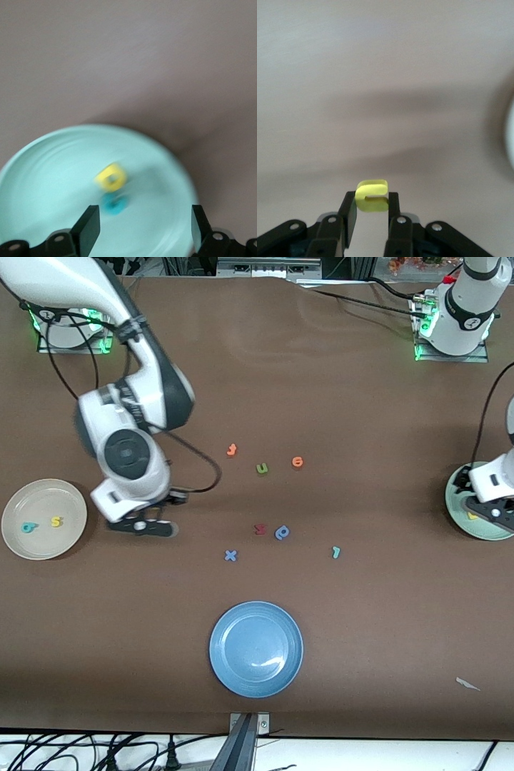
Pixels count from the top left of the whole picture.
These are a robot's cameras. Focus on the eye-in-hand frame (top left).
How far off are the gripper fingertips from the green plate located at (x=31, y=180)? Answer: The gap is 4.9 inches.
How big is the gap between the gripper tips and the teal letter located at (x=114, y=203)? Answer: My estimate: 2.7 inches.
